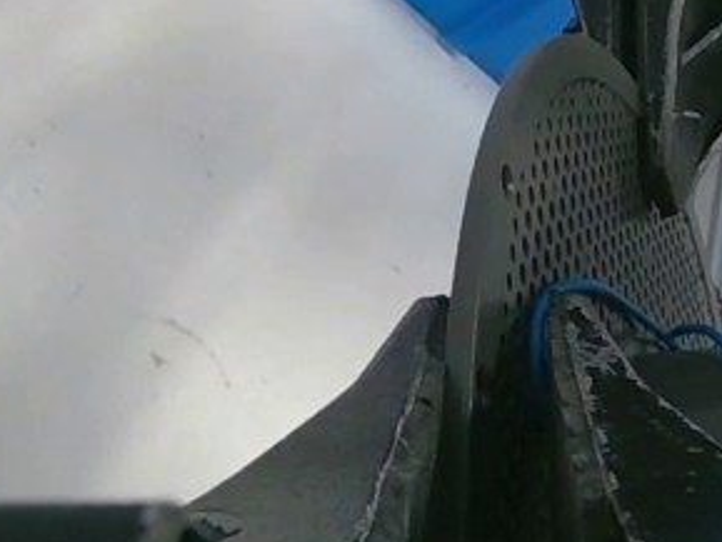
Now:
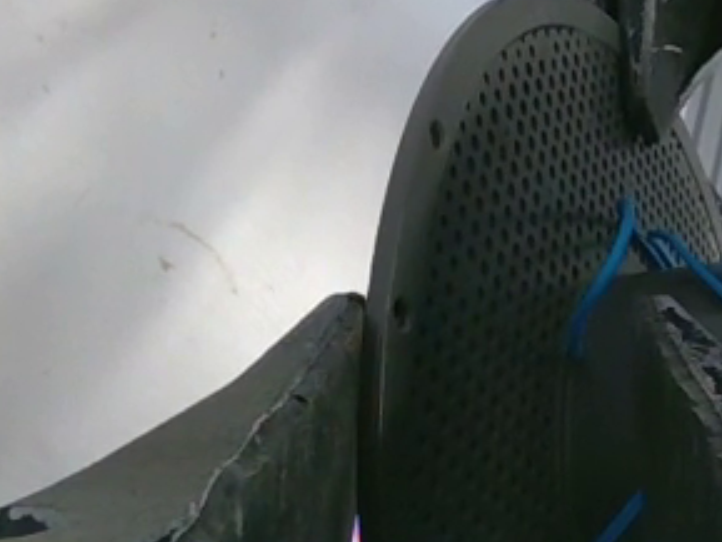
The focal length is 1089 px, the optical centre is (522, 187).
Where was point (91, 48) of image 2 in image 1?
[80, 152]
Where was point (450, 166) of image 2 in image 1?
moved
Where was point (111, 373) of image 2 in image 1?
[103, 469]
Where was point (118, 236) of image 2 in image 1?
[109, 332]
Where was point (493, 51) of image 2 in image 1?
moved
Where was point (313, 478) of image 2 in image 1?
on the gripper
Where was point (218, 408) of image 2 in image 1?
on the gripper
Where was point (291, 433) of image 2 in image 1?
on the gripper
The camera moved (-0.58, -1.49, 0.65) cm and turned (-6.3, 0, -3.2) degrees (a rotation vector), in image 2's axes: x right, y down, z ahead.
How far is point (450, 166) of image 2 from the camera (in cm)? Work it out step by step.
Match in image 1: it moved, so can't triangulate
Estimated depth ≈ 16.5 cm
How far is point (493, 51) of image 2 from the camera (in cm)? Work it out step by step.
Match in image 1: it moved, so can't triangulate
Estimated depth ≈ 18.6 cm
